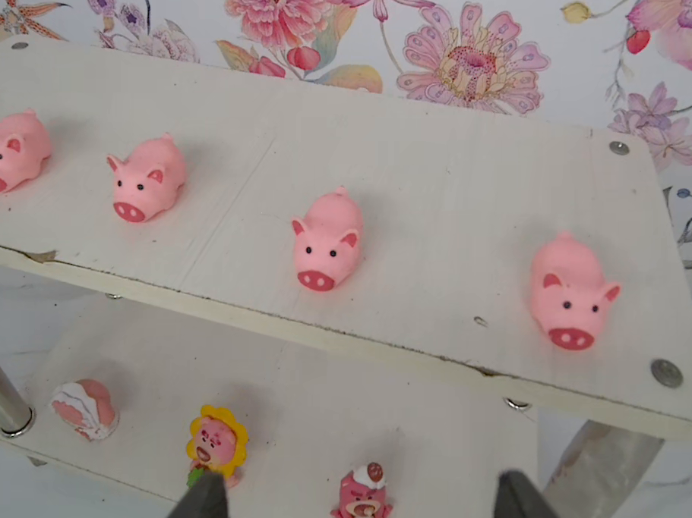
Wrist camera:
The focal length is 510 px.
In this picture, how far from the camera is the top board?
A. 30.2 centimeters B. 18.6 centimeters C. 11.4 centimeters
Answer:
A. 30.2 centimeters
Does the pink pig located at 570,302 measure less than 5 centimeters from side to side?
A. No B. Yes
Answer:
B. Yes
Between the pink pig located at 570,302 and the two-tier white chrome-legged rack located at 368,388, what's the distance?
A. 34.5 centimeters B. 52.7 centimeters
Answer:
A. 34.5 centimeters
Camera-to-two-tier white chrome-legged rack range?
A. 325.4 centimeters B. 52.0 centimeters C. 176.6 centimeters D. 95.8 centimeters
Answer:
B. 52.0 centimeters
